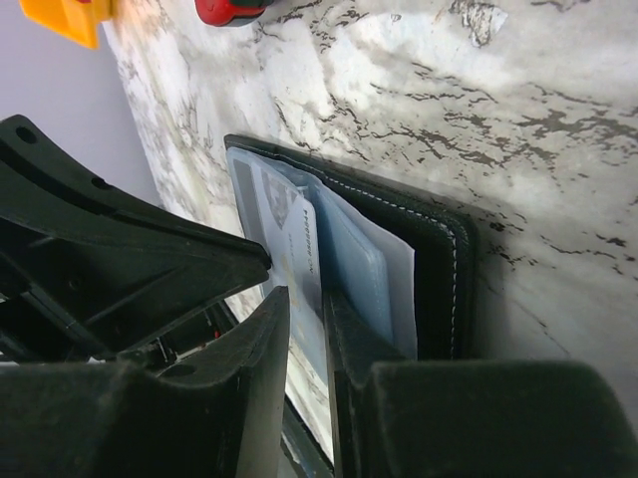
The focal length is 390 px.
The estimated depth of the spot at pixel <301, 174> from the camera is 0.138 meters.
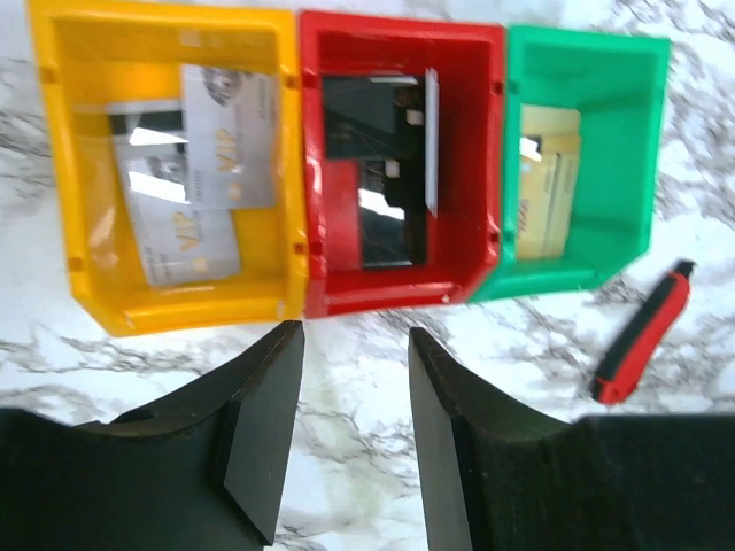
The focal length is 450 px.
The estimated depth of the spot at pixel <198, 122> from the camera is 0.277 meters.
